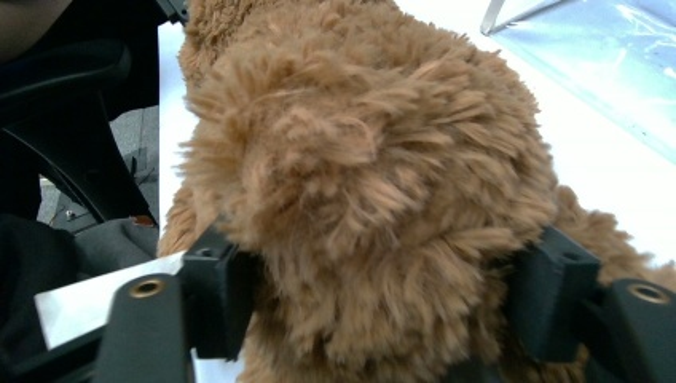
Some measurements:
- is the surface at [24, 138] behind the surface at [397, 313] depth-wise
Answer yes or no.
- Yes
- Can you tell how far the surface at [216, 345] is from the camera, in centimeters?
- 7.2cm
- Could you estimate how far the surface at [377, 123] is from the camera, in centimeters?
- 7.0cm
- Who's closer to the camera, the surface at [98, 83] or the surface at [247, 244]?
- The surface at [247, 244]
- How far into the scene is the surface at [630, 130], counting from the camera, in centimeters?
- 21.2cm
